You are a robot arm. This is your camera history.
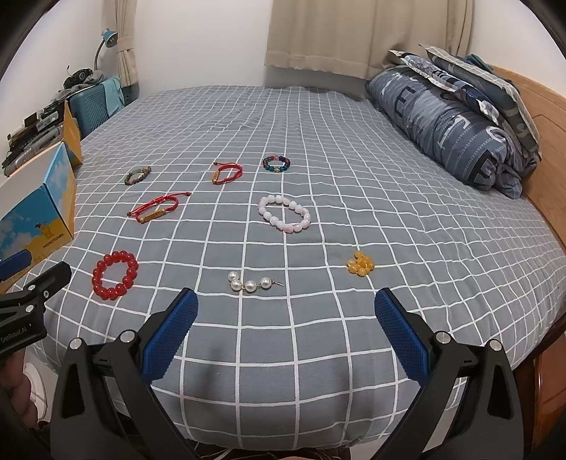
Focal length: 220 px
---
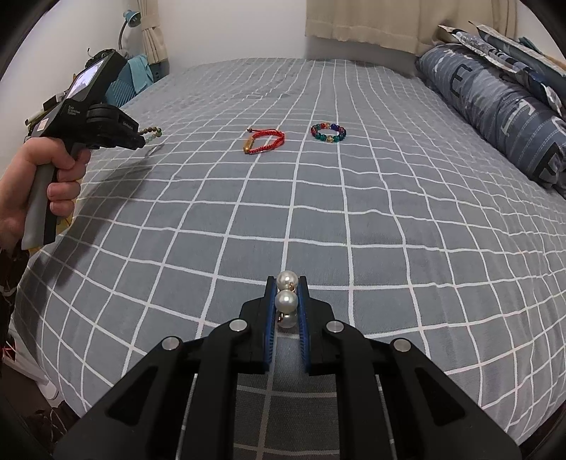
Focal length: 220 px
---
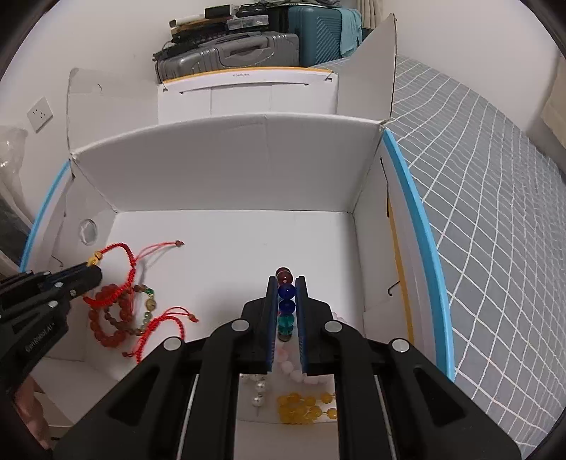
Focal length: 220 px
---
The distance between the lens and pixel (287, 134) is 16 cm.
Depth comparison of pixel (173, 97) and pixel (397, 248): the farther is pixel (173, 97).
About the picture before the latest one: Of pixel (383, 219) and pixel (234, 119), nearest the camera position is pixel (383, 219).
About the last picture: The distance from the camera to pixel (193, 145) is 17 cm.
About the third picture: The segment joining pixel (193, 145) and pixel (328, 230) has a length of 16 cm.
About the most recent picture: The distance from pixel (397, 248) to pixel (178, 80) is 45 cm.
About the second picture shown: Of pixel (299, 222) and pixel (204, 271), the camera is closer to pixel (204, 271).
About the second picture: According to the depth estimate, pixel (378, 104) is 51 cm from the camera.
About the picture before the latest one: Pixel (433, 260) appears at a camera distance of 16 cm.
